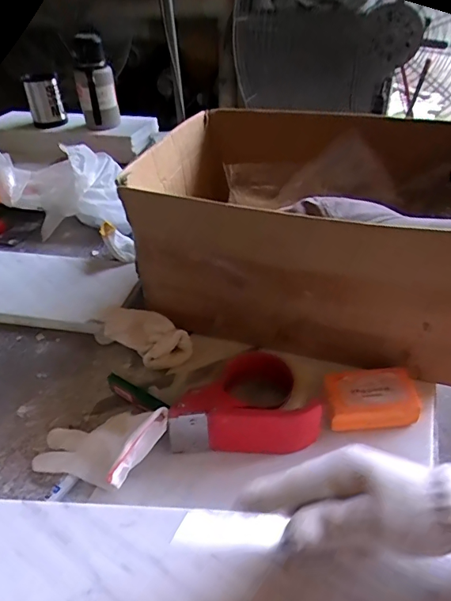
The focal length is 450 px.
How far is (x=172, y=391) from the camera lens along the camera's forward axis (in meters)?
0.526

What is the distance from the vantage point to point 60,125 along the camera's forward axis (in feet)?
4.111

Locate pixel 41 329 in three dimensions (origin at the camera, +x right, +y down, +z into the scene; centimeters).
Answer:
(-26.9, 4.2, 65.9)

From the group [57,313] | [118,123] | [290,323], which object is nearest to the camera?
[290,323]

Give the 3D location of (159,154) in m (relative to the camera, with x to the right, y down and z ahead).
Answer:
(-0.089, -0.197, 0.611)

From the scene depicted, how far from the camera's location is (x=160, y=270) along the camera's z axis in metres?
0.563

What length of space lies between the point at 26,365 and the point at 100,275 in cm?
18.5

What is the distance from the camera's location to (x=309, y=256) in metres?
0.458

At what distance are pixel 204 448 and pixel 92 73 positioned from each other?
3.330 ft

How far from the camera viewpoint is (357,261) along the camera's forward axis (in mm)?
440

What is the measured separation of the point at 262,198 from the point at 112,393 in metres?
0.392

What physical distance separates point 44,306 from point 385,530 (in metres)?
0.579

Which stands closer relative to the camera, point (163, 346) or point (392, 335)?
point (392, 335)

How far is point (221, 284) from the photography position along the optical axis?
535 millimetres

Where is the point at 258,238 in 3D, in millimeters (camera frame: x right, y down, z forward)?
(34, -64, 470)

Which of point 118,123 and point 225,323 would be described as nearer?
point 225,323

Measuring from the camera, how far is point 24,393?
566 mm

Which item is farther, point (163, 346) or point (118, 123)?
point (118, 123)

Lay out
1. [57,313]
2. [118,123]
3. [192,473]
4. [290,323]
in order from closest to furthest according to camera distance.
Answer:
[192,473] < [290,323] < [57,313] < [118,123]

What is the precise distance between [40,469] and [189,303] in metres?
0.250

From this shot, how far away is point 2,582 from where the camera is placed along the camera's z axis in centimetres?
32.7

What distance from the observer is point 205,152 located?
0.694 meters

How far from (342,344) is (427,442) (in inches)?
5.30
